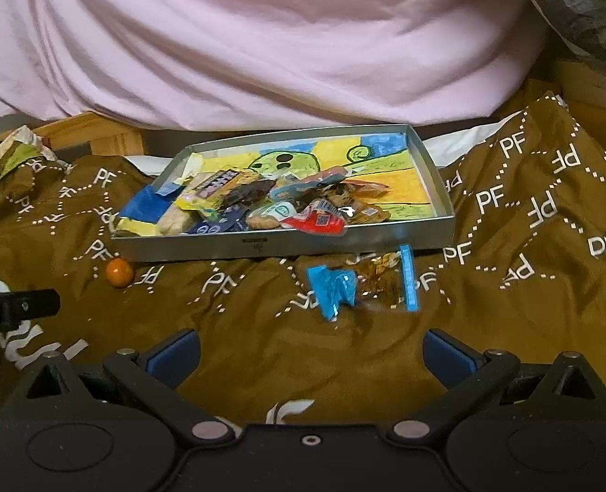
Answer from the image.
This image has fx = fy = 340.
Prompt: Could you estimate how far the spot at (208, 307) is from the camera in millimetres? Leave out the unit.
Response: 292

Prompt: Determine whether the spot at (507, 119) is located at a distance greater than 680 mm from the camera. Answer yes or no.
Response: no

Prompt: Less than 190 mm between the lens and the spot at (486, 148)? Answer yes or no.
Response: no

Prompt: How far away from the viewer does the spot at (597, 281) sit in millimetres? Leave out the unit.
Response: 188

Prompt: The spot at (164, 53) closer than 1000 mm to the lens? Answer yes or no.
Response: yes

Prompt: What is the distance between the camera and the spot at (275, 330) in millimetres? Leave out the unit.
Response: 260

